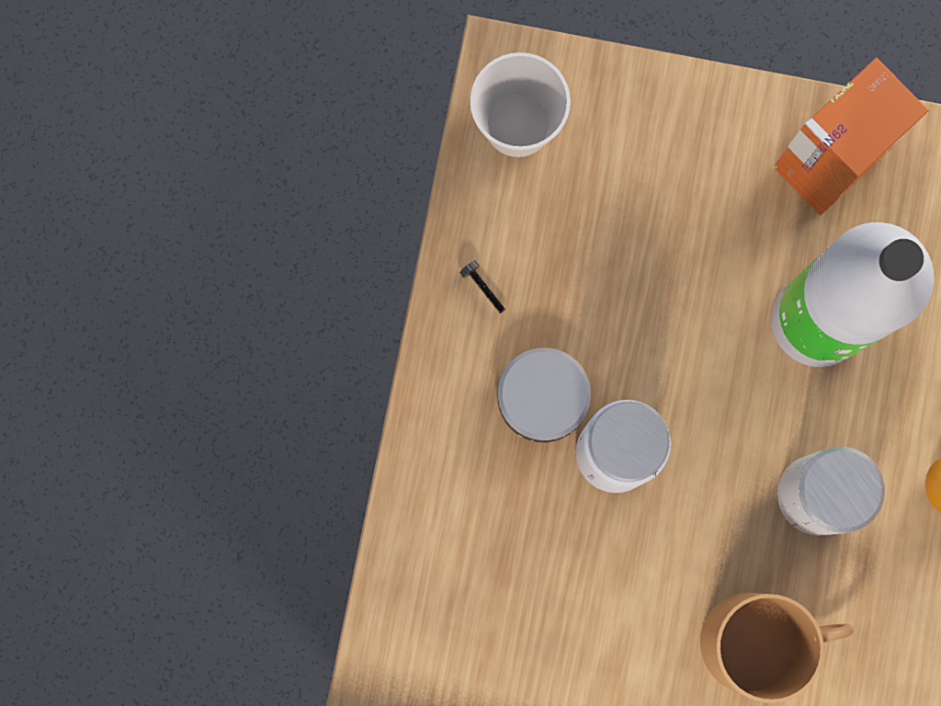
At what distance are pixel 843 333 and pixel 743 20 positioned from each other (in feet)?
4.09

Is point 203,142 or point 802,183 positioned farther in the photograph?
point 203,142

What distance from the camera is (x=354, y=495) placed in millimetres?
2399

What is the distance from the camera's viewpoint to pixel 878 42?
248.5 centimetres

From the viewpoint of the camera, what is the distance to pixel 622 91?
61.81 inches

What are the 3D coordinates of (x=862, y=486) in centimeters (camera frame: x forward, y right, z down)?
(141.0, 33.6, 11.5)

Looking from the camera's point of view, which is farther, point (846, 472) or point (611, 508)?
point (611, 508)

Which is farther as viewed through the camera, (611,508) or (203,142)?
(203,142)

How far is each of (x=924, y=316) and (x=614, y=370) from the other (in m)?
0.30

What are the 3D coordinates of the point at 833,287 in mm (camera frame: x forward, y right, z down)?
(1300, 287, -52)

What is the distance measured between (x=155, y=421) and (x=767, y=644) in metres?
1.19

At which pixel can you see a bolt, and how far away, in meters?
[481, 284], 1.534 meters

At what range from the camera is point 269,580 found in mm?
2383

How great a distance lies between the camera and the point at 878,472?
1413 millimetres

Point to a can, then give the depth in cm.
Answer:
[543, 394], 149.7 cm

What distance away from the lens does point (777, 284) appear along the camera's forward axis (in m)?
1.54

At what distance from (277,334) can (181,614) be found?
43.0cm

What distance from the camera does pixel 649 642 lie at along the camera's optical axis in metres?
1.50

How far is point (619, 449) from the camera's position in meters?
1.38
